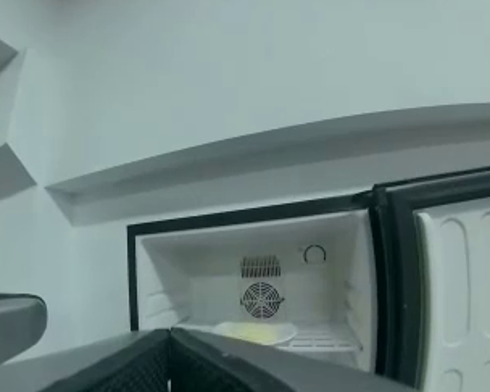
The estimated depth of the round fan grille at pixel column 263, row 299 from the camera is 52.1 centimetres.
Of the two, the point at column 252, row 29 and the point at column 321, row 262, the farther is the point at column 252, row 29.
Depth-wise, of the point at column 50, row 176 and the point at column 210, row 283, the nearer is the point at column 210, row 283.
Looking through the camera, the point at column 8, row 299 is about 7.5 centimetres away.
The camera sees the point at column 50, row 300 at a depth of 64.9 centimetres.
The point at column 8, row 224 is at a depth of 67.5 centimetres.
